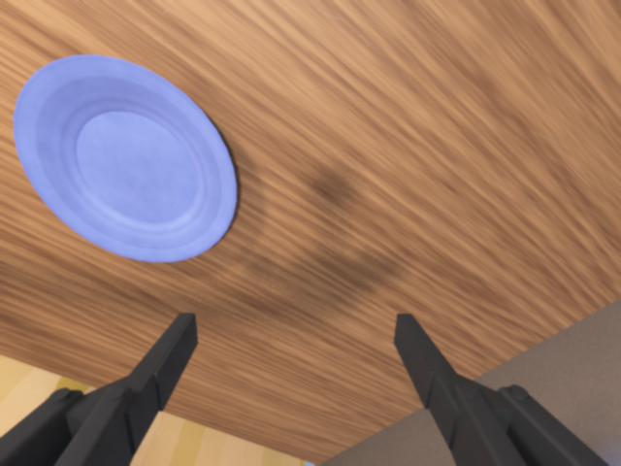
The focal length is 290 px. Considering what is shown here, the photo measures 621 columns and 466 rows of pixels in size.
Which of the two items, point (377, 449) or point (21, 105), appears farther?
point (377, 449)

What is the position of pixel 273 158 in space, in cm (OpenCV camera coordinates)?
(-3.6, -7.1, 28.0)

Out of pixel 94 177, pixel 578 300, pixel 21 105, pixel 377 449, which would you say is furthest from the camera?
pixel 377 449

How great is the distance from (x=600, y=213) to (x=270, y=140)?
0.343 metres

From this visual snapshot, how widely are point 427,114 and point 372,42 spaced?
0.247ft

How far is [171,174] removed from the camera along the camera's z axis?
28.7 centimetres

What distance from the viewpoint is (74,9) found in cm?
22.3

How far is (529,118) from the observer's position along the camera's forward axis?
25.5 centimetres

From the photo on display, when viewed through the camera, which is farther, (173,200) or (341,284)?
(341,284)

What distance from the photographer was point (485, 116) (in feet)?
0.835

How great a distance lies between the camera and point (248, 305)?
384mm

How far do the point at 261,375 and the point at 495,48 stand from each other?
0.494 meters

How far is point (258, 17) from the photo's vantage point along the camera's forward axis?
222 mm

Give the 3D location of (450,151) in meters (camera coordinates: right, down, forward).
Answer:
(0.131, -0.075, 0.272)

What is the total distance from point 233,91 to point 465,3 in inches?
7.46

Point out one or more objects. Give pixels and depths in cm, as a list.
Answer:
- plate (124, 158): 28.0 cm

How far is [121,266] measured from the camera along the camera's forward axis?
0.355 m

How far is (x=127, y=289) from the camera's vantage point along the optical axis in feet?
1.232
